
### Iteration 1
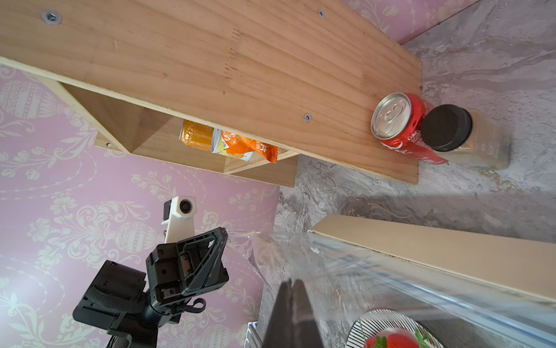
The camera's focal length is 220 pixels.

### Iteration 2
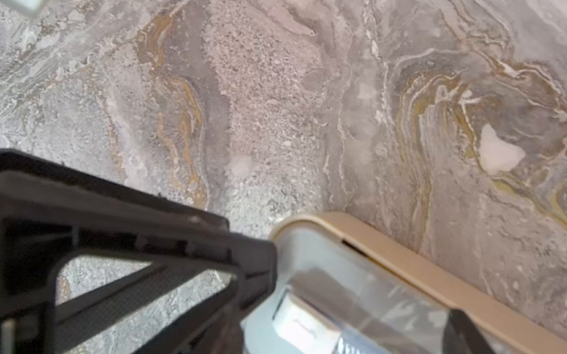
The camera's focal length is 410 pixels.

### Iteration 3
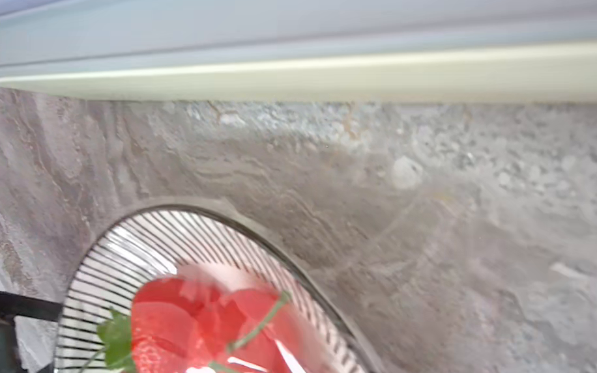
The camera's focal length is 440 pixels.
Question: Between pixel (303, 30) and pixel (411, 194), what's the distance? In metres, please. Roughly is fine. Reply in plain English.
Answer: Pixel (411, 194) lies at a distance from pixel (303, 30) of about 0.07 m.

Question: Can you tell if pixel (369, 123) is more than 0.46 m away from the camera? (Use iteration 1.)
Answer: No

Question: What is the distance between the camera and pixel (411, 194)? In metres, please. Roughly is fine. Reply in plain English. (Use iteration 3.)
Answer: Relative to the camera, pixel (411, 194) sits at a depth of 0.15 m.

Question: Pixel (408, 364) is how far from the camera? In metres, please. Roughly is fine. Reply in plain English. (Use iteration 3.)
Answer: Pixel (408, 364) appears at a camera distance of 0.15 m.

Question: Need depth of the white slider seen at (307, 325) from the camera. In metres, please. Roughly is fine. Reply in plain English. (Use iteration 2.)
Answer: The distance from the camera to the white slider seen at (307, 325) is 0.14 m.

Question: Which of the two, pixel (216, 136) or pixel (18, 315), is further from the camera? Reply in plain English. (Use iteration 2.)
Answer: Seen from the camera, of pixel (216, 136) and pixel (18, 315) the further one is pixel (216, 136).

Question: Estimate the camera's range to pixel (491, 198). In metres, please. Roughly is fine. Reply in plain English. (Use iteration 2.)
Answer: The range from the camera to pixel (491, 198) is 0.18 m.

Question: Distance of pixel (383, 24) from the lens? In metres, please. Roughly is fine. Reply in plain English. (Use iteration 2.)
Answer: Measured from the camera, pixel (383, 24) is 0.20 m away.

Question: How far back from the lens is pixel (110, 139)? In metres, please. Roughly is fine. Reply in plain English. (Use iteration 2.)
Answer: The z-distance from the camera to pixel (110, 139) is 0.25 m.

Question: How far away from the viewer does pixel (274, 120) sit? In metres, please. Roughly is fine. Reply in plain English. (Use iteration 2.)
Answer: From where the picture was taken, pixel (274, 120) is about 0.22 m away.

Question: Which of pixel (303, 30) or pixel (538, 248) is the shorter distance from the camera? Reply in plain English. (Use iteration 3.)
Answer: Of pixel (303, 30) and pixel (538, 248), nearest the camera position is pixel (303, 30).

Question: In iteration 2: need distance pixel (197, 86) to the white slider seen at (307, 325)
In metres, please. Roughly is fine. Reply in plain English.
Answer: Straight-line distance, pixel (197, 86) to the white slider seen at (307, 325): 0.14 m.

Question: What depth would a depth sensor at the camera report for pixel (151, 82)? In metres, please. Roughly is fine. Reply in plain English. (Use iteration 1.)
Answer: Measured from the camera, pixel (151, 82) is 0.18 m away.

